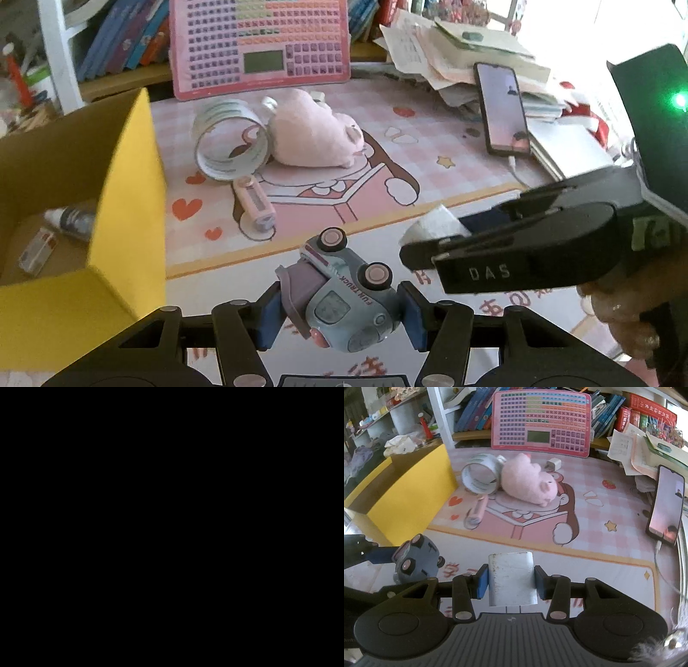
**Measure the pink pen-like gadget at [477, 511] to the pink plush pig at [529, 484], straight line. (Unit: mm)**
103 millimetres.

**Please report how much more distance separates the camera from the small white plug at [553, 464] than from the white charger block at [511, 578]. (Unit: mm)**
230 millimetres.

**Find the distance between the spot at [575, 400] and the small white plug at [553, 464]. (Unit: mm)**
245 millimetres.

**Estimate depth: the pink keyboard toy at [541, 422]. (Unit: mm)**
403 millimetres.

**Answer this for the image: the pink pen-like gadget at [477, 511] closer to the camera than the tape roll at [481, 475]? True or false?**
True.

